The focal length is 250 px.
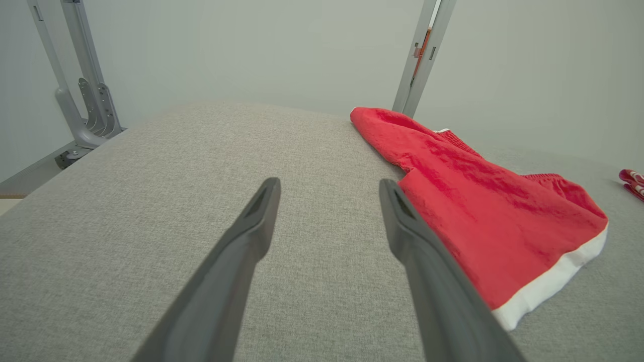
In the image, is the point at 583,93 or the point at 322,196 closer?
the point at 322,196

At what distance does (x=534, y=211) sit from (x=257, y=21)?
75.8 centimetres

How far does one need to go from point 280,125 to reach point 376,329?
320 millimetres

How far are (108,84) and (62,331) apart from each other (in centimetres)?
96.6

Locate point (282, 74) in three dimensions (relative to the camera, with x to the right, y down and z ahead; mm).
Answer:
(-126, -308, 760)

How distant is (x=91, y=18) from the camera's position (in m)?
0.70

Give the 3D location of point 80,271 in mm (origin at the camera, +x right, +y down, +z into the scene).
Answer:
(-190, 77, 182)

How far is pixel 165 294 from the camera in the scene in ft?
0.59

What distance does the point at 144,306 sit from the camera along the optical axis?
17.1cm

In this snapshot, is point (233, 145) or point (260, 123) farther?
point (260, 123)

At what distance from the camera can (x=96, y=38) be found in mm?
734

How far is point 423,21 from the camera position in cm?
65.6

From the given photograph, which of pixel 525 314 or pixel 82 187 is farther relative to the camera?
pixel 82 187

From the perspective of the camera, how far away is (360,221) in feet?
0.83

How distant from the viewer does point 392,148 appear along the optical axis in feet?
1.11

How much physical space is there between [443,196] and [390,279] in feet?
0.38

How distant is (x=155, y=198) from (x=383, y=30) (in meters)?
0.69

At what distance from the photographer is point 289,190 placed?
10.87 inches

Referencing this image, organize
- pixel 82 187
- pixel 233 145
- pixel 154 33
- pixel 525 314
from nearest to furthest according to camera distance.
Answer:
pixel 525 314
pixel 82 187
pixel 233 145
pixel 154 33

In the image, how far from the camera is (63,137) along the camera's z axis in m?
0.73

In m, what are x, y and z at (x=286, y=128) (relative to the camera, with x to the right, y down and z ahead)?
(-0.060, -0.074, 0.404)

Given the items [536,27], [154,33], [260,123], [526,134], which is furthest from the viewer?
[526,134]

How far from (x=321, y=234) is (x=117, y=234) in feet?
0.59
